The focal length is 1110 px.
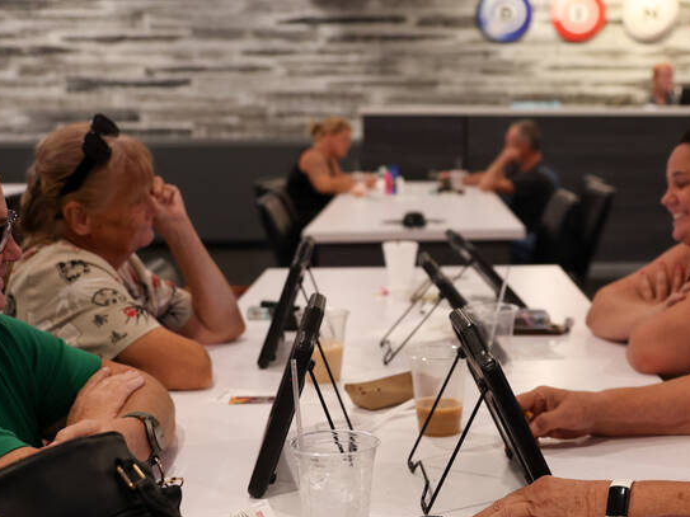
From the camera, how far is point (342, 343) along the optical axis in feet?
7.68

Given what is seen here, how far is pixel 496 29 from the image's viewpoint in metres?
10.2

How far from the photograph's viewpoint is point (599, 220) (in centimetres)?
510

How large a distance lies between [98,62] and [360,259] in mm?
6201

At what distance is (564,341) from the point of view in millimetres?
2769

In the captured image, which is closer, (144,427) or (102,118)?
(144,427)

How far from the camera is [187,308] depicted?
2.83m

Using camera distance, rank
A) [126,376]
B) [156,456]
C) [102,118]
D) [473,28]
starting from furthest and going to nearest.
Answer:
[473,28] > [102,118] > [126,376] > [156,456]

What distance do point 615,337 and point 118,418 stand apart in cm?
142

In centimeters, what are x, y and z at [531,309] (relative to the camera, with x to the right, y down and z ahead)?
(53, 14, 310)

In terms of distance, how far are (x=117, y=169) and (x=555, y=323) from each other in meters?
1.20

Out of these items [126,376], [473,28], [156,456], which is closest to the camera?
[156,456]

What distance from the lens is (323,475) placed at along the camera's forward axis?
4.60 feet

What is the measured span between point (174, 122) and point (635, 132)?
4.26m

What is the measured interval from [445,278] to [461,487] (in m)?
0.70

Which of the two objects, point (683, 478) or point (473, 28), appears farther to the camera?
point (473, 28)

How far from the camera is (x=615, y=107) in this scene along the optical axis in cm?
981

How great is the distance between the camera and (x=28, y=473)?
107cm

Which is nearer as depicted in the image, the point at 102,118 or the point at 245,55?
the point at 102,118

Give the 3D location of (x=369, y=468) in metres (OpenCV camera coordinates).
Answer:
(0.03, 0.27, 1.44)

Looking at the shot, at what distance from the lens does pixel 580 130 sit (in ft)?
28.2

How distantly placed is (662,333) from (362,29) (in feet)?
26.8

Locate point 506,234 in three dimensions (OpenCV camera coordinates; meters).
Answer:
(0.66, -0.10, 4.47)
